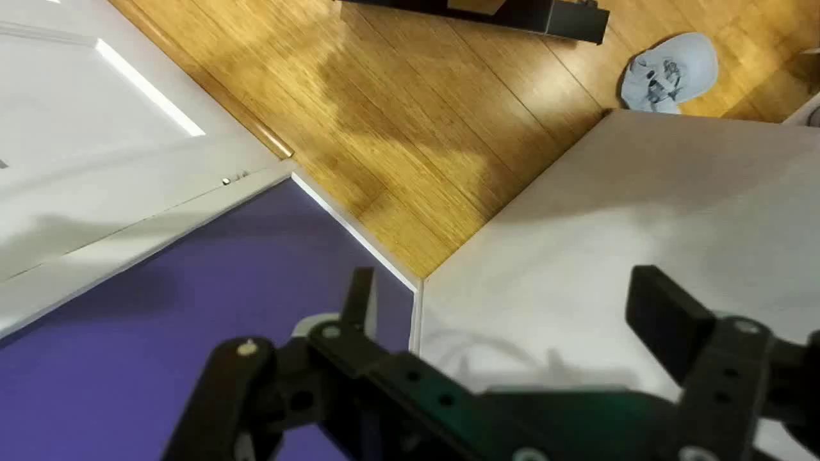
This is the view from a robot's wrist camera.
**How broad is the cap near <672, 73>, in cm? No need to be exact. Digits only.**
12

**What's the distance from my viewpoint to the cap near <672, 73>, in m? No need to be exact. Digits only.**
0.87

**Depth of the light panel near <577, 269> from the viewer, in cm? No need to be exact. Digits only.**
64

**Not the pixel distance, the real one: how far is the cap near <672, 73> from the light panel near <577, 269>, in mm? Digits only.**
483

